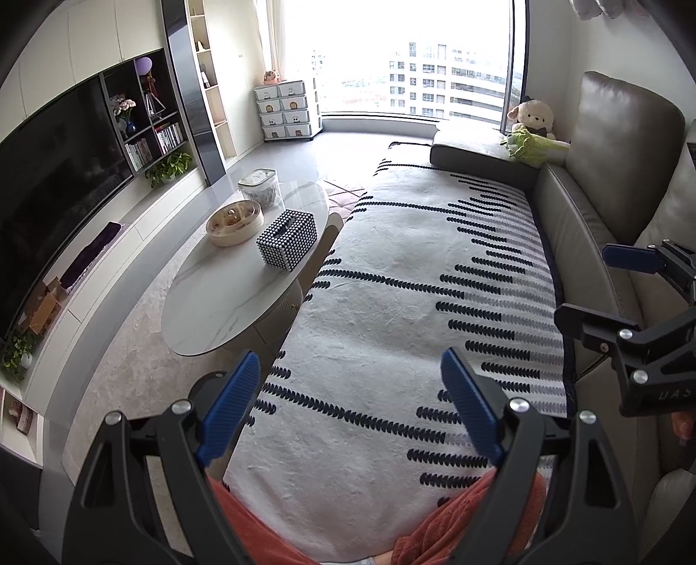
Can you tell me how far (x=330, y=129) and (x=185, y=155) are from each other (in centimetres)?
180.0

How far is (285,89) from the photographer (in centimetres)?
232.5

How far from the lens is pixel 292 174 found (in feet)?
7.243

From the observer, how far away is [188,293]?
0.821 m

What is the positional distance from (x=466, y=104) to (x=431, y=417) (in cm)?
331.3

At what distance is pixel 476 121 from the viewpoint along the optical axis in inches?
99.62

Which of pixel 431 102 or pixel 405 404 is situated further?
pixel 431 102

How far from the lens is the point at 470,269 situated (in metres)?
0.728

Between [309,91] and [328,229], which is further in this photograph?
[309,91]

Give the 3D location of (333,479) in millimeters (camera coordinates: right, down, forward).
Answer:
(-31, 393, 425)

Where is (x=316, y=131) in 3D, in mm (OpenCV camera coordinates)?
(-405, -1822, 2830)

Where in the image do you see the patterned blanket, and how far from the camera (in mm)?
(391,269), 763 mm

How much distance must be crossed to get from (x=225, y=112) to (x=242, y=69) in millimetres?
613

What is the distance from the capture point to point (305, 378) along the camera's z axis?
57.9cm

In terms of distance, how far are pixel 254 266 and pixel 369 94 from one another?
295.0 centimetres

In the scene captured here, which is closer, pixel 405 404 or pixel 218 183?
pixel 405 404

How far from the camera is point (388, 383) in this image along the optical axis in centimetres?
55.8

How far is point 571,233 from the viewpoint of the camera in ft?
2.093
